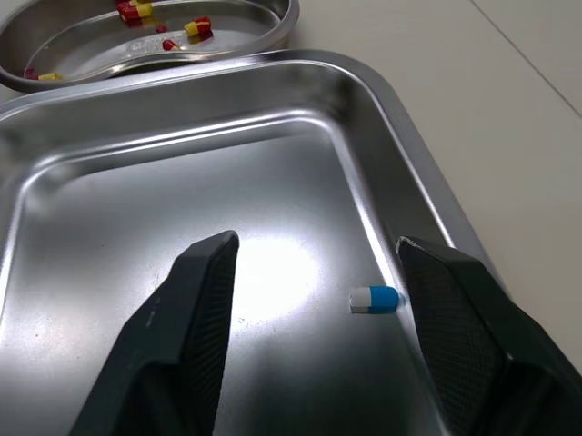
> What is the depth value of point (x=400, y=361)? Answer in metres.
0.130
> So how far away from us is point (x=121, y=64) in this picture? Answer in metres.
0.206
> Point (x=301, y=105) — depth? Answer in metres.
0.195
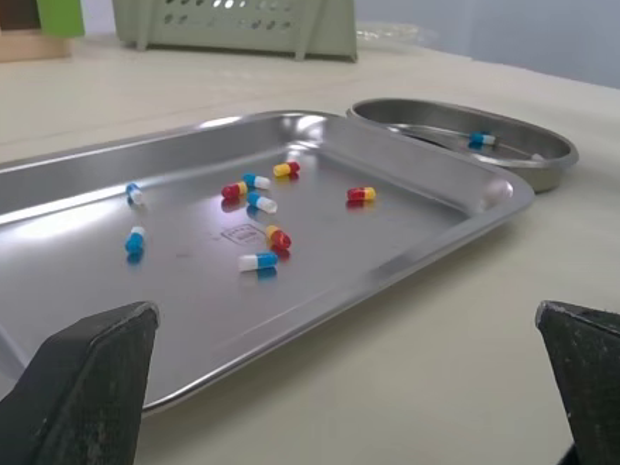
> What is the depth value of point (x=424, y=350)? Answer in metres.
0.217
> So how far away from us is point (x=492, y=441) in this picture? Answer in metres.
0.178
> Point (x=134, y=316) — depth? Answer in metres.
0.089
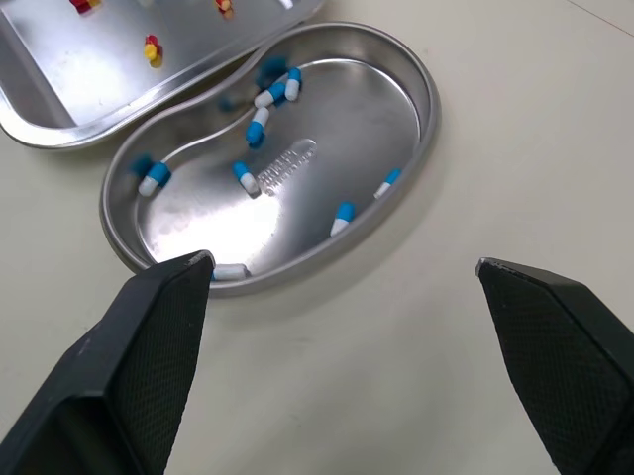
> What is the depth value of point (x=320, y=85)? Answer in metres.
0.225
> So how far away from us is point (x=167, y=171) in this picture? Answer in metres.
0.205
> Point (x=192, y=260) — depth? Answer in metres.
0.089
